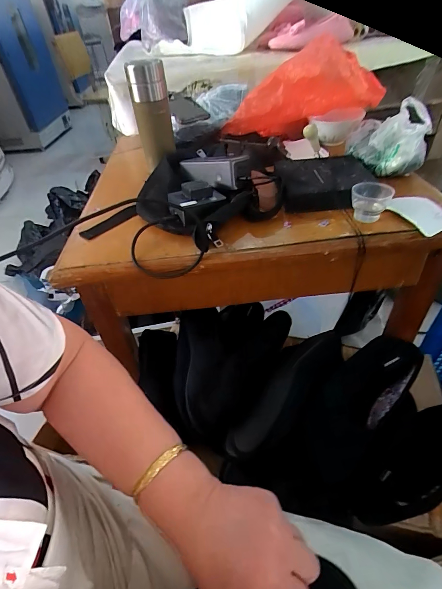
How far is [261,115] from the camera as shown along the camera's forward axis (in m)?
0.72

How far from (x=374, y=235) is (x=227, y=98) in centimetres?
51.5

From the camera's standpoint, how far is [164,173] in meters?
0.59

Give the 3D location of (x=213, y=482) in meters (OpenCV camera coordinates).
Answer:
(-0.006, 0.166, 0.286)

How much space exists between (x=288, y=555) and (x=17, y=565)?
7.10 inches

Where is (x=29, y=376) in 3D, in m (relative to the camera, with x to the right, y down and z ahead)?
(-0.151, 0.064, 0.255)

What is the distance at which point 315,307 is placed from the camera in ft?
3.21

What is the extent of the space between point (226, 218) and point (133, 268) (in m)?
0.15

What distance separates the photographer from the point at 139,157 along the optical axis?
76.9 cm

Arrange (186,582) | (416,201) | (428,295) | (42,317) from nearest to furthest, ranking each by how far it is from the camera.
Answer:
(42,317), (186,582), (416,201), (428,295)

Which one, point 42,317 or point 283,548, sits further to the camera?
point 42,317

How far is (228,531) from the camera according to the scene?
0.24 m

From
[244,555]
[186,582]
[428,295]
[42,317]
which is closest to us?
[244,555]

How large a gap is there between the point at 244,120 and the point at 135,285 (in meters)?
0.48

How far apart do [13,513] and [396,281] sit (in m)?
0.55

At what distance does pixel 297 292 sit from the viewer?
20.43 inches

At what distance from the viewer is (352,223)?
486 millimetres

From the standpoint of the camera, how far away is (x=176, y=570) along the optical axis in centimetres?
31.1

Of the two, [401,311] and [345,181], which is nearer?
[345,181]

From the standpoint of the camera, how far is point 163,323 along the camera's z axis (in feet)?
2.51

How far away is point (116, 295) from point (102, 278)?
4.0 centimetres

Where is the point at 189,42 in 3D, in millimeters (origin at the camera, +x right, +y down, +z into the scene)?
(-81, -644, 826)

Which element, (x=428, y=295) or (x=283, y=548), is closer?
(x=283, y=548)
